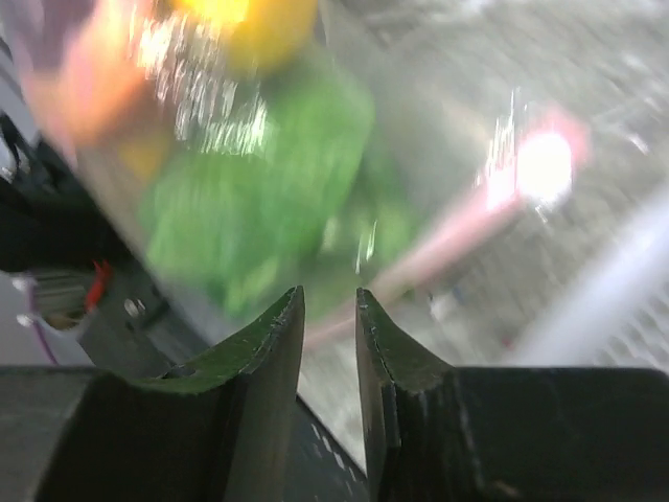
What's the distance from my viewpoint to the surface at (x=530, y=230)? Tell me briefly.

I'd estimate 23.5 centimeters.

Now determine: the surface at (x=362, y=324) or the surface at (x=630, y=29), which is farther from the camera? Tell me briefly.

Looks like the surface at (x=630, y=29).

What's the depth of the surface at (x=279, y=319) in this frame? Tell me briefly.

Approximately 11.1 centimeters.

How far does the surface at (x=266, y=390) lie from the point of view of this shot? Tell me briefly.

Close to 8.5 centimeters.

